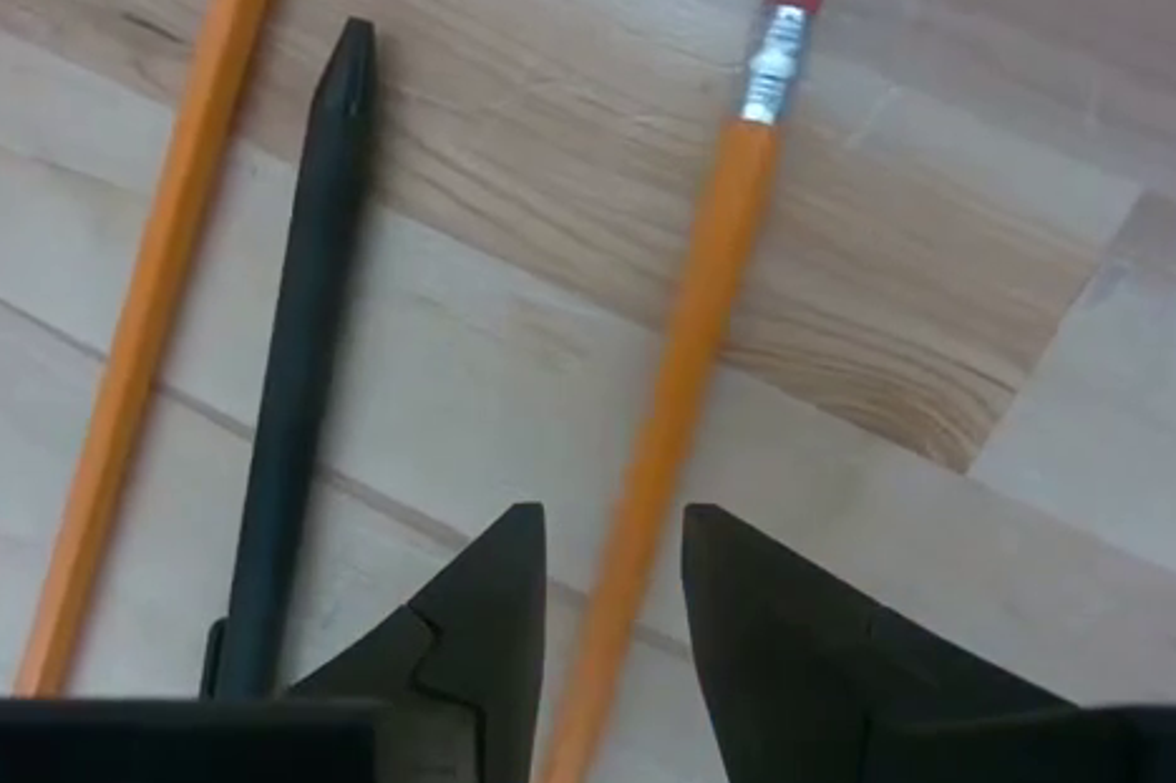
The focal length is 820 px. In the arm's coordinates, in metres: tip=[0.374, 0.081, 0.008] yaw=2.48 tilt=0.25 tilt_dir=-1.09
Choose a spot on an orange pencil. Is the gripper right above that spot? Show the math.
Orange pencil: pixel (673, 414)
Where the gripper would land: (633, 488)
Gap right in the image ~ 0.006 m
Gap up in the image ~ 0.012 m
Image right, in the arm's axes = (cos(yaw), sin(yaw)) = (cos(2.48), sin(2.48)) = (-0.789, 0.614)
Image up, in the arm's axes = (-sin(yaw), cos(yaw)) = (-0.614, -0.789)
Move = gap right * image right + gap up * image up = 0.006 * (-0.789, 0.614) + 0.012 * (-0.614, -0.789) = (-0.012, -0.006) m
Target = tip + move = (0.374, 0.081) + (-0.012, -0.006) = (0.362, 0.075) m
Distance to move = sqrt((-0.012)**2 + (-0.006)**2) = 0.013 m
Lined up (within 0.02 m)? 0.013 < 0.02, so yes
